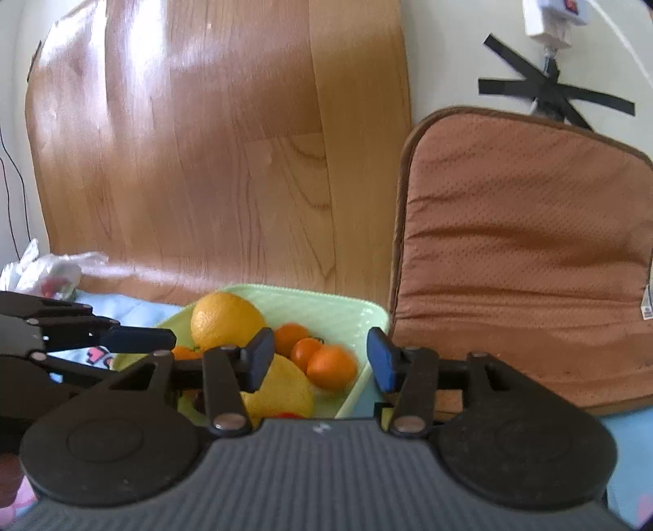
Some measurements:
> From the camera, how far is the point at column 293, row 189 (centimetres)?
~32.5 centimetres
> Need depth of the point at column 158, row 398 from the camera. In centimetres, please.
~6.0 centimetres
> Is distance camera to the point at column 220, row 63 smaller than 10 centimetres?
no
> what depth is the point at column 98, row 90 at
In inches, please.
~12.6 inches
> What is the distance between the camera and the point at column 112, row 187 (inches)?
~15.2 inches
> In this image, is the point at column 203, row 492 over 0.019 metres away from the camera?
yes
